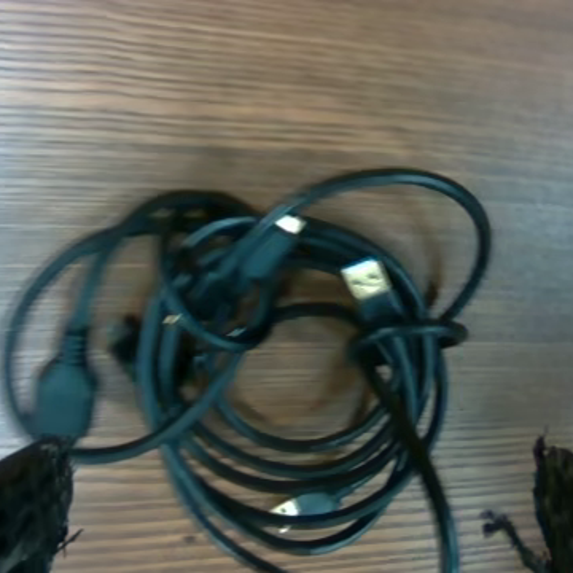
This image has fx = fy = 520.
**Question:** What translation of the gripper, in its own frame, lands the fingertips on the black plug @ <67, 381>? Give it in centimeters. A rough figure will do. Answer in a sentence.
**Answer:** You'd move 9 cm to the left, 4 cm down and 8 cm forward.

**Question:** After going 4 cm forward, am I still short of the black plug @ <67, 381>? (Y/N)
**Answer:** Y

